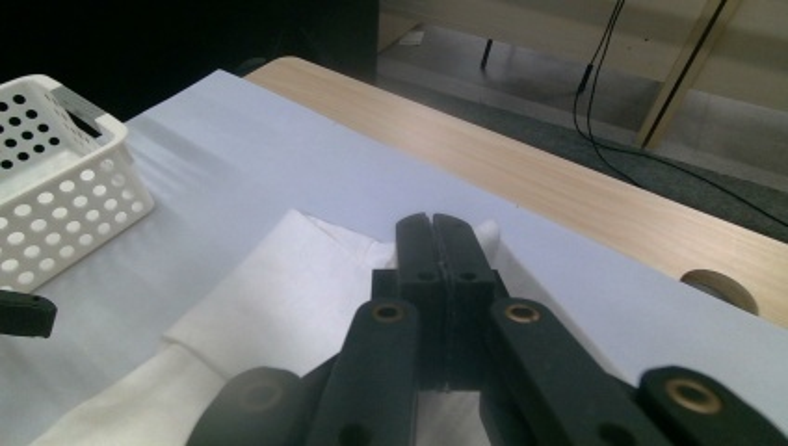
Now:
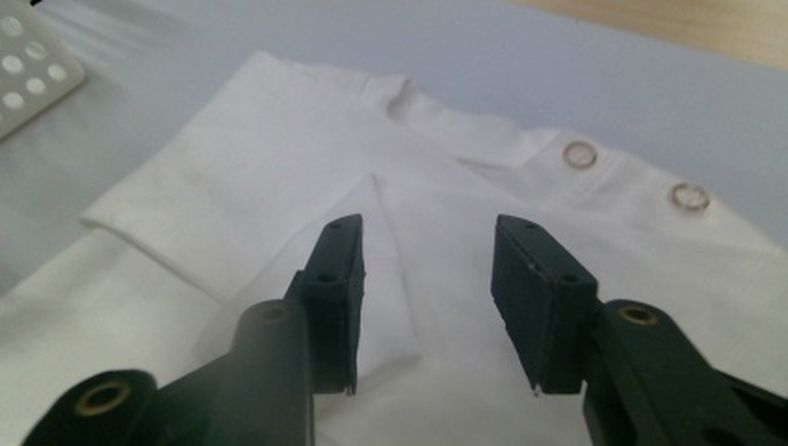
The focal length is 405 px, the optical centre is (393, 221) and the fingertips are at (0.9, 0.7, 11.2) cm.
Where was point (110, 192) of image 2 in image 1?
[184, 318]
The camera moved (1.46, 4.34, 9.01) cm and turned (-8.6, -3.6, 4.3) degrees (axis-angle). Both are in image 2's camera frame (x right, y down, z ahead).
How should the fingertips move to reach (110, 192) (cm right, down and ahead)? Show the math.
Same point in image 1: (184, 318)
Lens distortion: small
With the camera's turn undone = (184, 318) rotated by (8.6, 3.6, -4.3) degrees = (225, 267)
Parallax in x = 225 - 110 = 115 px
Pixels from centre = 225 - 393 = -168 px
Depth = (focal length * move right - pixels from centre * move ahead) / parallax = (405 * 1.46 - (-168) * 9.01) / 115 = (591.3 - (-1513.68)) / 115 = 2104.98 / 115 = 18.3 cm
Right of the camera = (x - centre x) * depth / focal length = (110 - 393) * 18.3 / 405 = -12.8 cm
Down from the camera = (y - centre y) * depth / focal length = (192 - 221) * 18.3 / 405 = -1.3 cm
From the fingertips = (right, down, depth) - fingertips = (-12.8, -1.3, 18.3) - (0.9, 0.7, 11.2) = (-13.7, -2.0, 7.1) cm
Between the fingers? no
